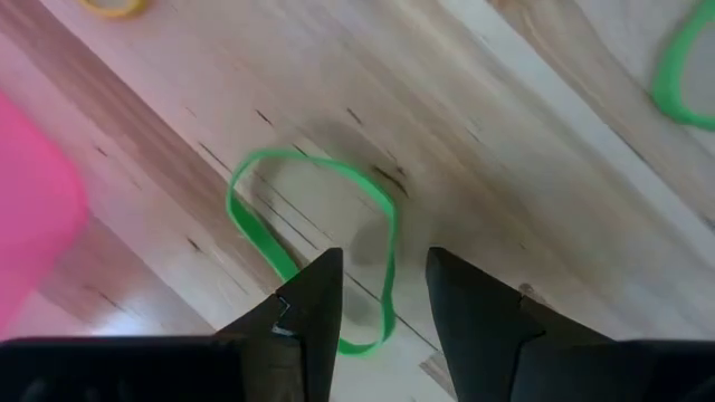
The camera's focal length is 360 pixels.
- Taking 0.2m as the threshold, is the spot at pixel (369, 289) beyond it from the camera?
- No
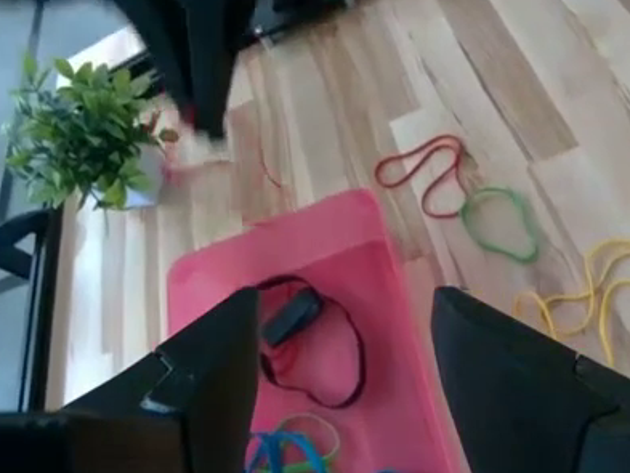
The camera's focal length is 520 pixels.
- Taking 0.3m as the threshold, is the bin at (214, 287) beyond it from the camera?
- Yes
